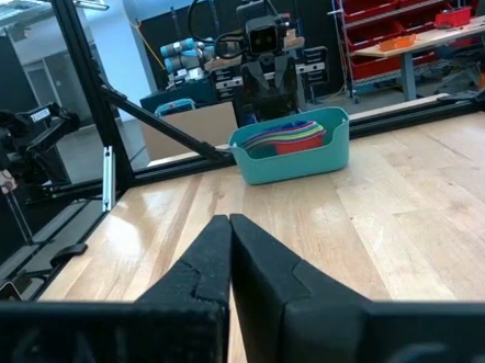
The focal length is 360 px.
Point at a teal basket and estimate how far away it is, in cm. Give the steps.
Pixel: (271, 169)
Endpoints: (234, 158), (347, 135)
Size in the image = √((347 − 234)² + (158 − 135)²) = 115 px
Physical size ≈ 17.8 cm
Distance = focal length × physical size ÷ size in the image = 360 × 17.8 ÷ 115 = 55.7 cm
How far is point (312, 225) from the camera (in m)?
0.45
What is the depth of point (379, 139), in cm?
64.1
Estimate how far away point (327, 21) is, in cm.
357.2
